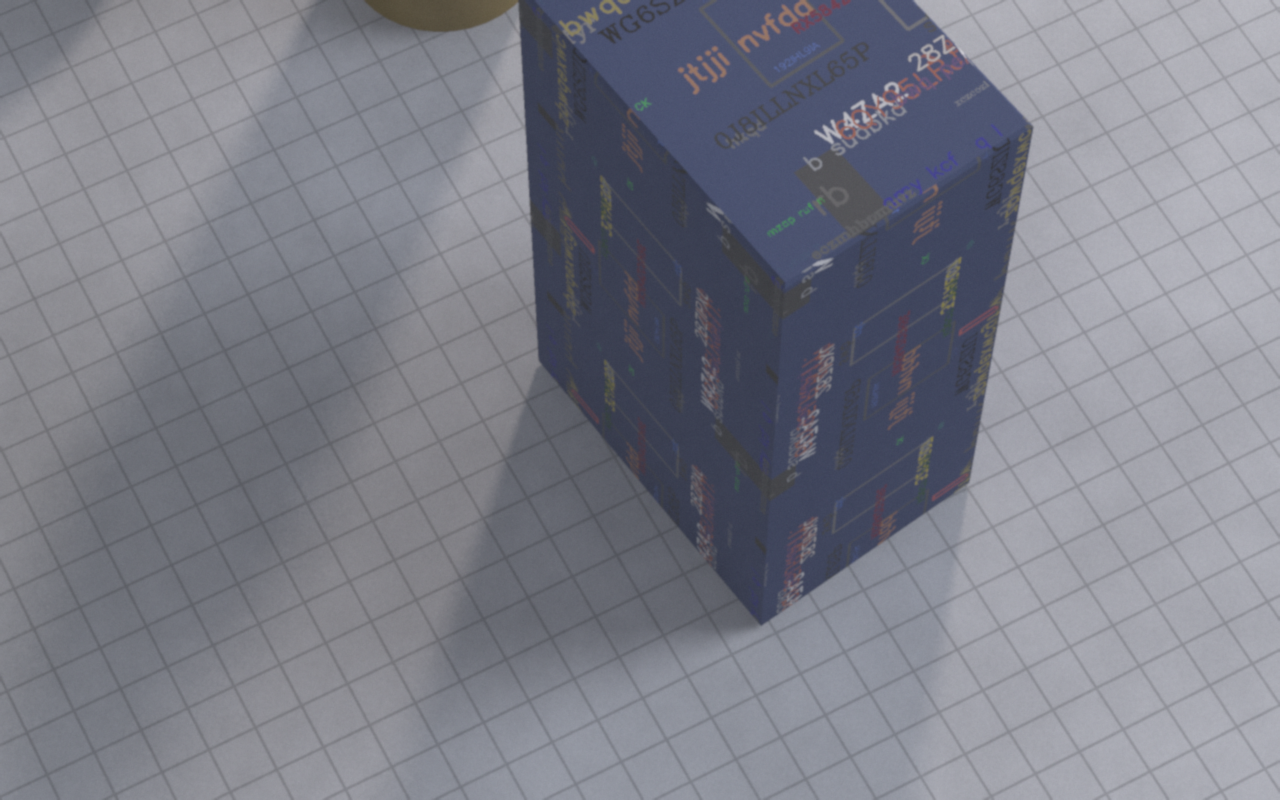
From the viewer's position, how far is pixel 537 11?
27.57 inches

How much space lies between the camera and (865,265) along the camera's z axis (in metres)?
0.685

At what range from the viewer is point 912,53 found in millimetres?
694

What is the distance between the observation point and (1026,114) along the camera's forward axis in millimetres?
874

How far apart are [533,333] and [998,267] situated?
152 mm

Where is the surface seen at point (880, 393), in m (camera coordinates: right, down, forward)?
(0.052, -0.001, 0.743)

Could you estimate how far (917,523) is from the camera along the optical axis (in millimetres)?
819

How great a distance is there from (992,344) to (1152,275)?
0.102 meters

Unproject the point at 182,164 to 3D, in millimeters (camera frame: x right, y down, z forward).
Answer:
(-115, -59, 868)

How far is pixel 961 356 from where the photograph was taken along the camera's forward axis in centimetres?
75.7

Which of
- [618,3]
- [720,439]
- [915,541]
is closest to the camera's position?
[618,3]

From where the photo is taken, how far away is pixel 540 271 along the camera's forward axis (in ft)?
2.616

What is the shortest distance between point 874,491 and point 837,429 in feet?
0.155

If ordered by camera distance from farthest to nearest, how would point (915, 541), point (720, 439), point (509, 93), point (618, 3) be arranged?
point (509, 93) → point (915, 541) → point (720, 439) → point (618, 3)

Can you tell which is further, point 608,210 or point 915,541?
point 915,541

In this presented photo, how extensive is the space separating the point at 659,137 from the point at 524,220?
178 millimetres

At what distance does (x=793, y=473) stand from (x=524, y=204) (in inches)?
5.78

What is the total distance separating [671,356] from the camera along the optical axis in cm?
75.1

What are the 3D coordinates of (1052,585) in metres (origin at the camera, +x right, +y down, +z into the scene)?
(0.097, 0.044, 0.811)

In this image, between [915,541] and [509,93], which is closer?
[915,541]

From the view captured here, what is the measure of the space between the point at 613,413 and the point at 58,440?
135 mm

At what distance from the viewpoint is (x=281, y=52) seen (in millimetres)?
884

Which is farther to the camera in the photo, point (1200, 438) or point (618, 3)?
point (1200, 438)
